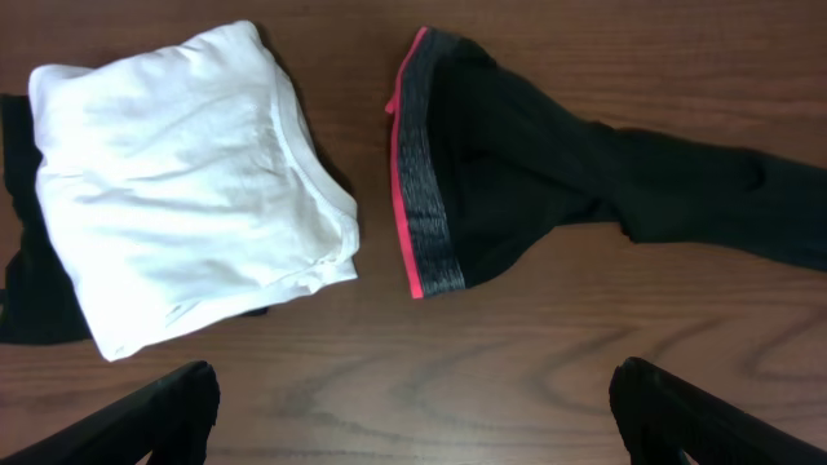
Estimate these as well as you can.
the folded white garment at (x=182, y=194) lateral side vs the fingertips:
left
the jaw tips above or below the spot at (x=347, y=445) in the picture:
above
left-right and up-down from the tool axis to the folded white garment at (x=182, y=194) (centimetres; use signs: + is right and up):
(-16.8, -3.6)
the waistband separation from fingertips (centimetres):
27.7
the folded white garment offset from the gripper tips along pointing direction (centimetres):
21.1
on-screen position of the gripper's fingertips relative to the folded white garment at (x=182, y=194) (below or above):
below
